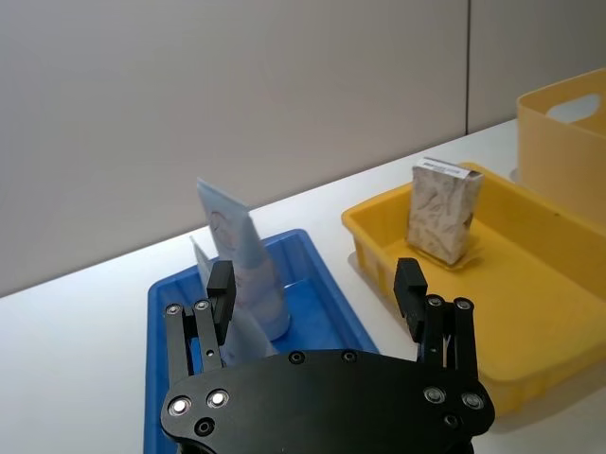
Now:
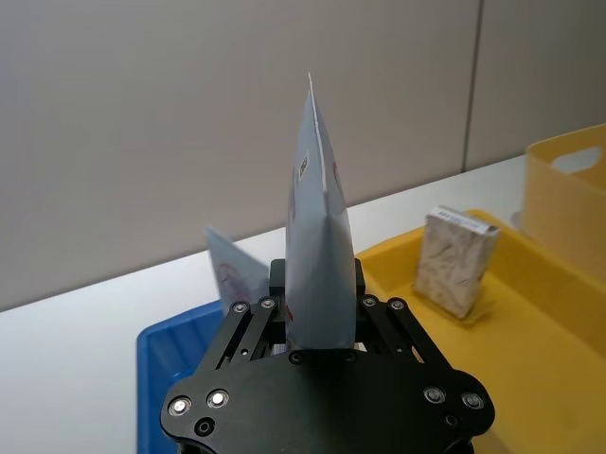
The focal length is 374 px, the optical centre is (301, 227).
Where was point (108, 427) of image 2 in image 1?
[127, 371]
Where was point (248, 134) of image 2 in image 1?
[246, 105]
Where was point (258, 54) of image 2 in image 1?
[249, 26]
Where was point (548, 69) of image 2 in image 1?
[550, 22]
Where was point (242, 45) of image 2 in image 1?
[233, 19]
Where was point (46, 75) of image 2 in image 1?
[56, 58]
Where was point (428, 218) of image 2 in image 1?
[414, 169]
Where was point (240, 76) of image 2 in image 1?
[233, 48]
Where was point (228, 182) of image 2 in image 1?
[230, 152]
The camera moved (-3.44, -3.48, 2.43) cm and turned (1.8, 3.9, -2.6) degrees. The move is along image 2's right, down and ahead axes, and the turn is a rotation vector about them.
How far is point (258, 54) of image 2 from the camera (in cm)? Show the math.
Same point in image 1: (249, 26)
Lens distortion: small
Corrected for the turn = (249, 26) rotated by (-1.8, -3.9, 2.6) degrees = (233, 36)
Parallax in x = 233 - 258 = -25 px
Pixels from centre = 233 - 301 = -68 px
Depth = (focal length * move right - pixels from centre * move ahead) / parallax = (374 * (-3.44) - (-68) * 2.43) / (-25) = (-1286.56 - (-165.24)) / (-25) = -1121.32 / (-25) = 44.9 cm
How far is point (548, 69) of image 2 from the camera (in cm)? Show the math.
Same point in image 1: (550, 22)
Lens distortion: small
Corrected for the turn = (550, 22) rotated by (-1.8, -3.9, 2.6) degrees = (519, 55)
Parallax in x = 519 - 548 = -29 px
Pixels from centre = 519 - 301 = 218 px
Depth = (focal length * move right - pixels from centre * move ahead) / parallax = (374 * (-3.44) - 218 * 2.43) / (-29) = (-1286.56 - 529.74) / (-29) = -1816.3 / (-29) = 62.6 cm
